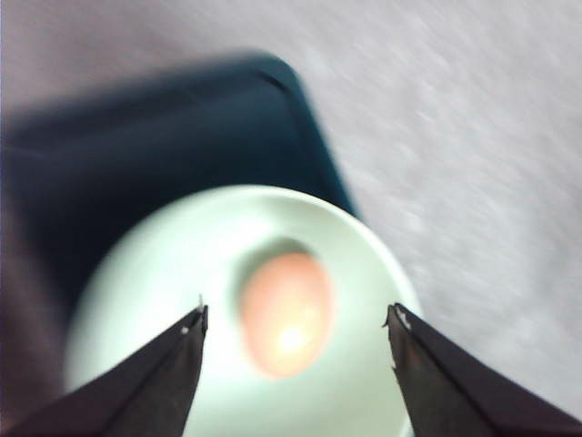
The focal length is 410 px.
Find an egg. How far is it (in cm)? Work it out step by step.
Location: (287, 296)
Edge pixels: (287, 253), (287, 376)
Size in the image = 376 - 253 = 123 px
True size ≈ 6.3 cm
Depth = focal length × true size / size in the image = 410 × 6.3 / 123 = 21.0 cm
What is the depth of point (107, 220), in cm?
20.6
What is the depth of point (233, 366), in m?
0.216
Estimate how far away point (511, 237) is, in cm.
28.3
